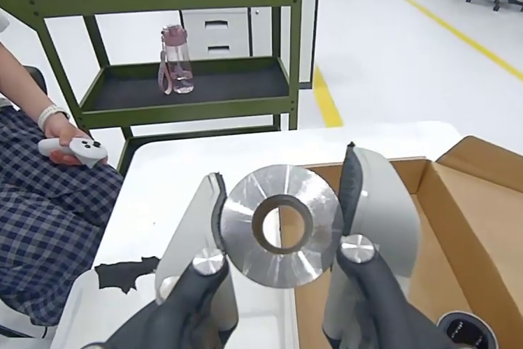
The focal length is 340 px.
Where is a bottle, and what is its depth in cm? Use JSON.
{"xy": [174, 77], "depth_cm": 111.2}
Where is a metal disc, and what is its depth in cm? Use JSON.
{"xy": [245, 208], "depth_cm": 11.2}
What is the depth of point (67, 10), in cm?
76.1
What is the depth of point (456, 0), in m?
3.926
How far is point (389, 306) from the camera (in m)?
0.076
